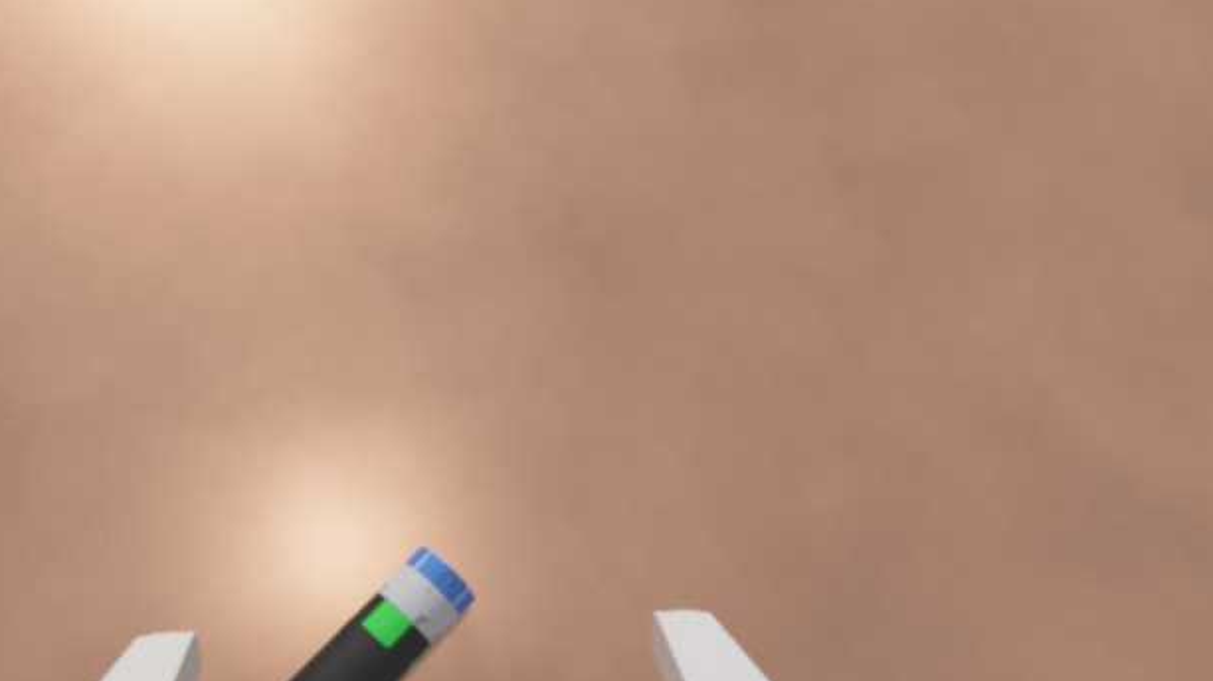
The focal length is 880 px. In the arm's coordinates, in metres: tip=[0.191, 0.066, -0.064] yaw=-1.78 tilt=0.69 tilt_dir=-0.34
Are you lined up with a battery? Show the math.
Battery: at (347, 678)
Going straight down, the gripper lands at: (411, 650)
Error right in the image ≈ -0.011 m
Error up in the image ≈ -0.004 m
Image right, in the arm's axes = (cos(yaw), sin(yaw)) = (cos(-1.78), sin(-1.78)) = (-0.208, -0.978)
Image up, in the arm's axes = (-sin(yaw), cos(yaw)) = (0.978, -0.208)
Move = error right · image right + error up · image up = -0.011 · (-0.208, -0.978) + (-0.004) · (0.978, -0.208) = (-0.002, 0.012) m
Goal = tip + move = (0.191, 0.066) + (-0.002, 0.012) = (0.189, 0.078) m
Distance to move = √((-0.002)² + 0.012²) = 0.012 m
Lined up (within 0.02 m)? 0.012 < 0.02, so yes
